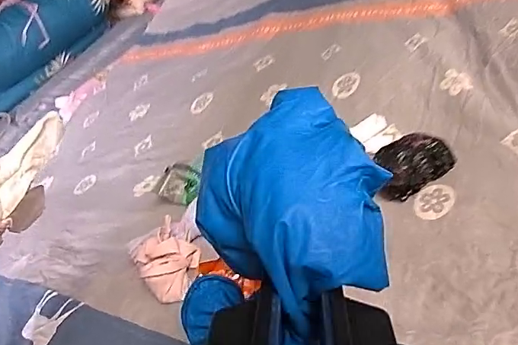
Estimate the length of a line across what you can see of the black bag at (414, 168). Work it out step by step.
Physical size ≈ 5.6 cm
Edges: (397, 139), (424, 186)
Apparent size = √((424 - 397)² + (186 - 139)²) = 54 px
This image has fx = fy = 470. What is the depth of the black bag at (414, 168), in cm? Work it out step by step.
Depth = focal length × physical size / apparent size = 470 × 5.6 / 54 = 48.7 cm
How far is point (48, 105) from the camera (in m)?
1.30
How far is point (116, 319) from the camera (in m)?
0.48
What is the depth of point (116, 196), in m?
0.70
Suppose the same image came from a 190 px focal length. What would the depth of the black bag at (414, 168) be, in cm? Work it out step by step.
Depth = focal length × physical size / apparent size = 190 × 5.6 / 54 = 19.7 cm
